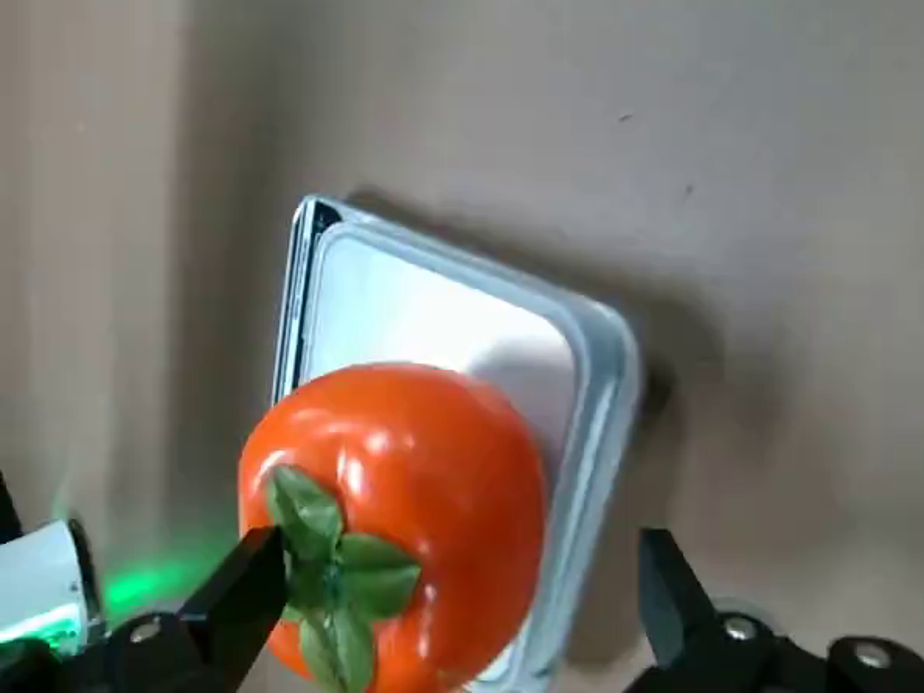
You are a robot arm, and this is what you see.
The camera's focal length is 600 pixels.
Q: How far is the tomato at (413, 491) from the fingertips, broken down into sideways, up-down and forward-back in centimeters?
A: 1.1 cm to the left, 1.8 cm up, 1.6 cm back.
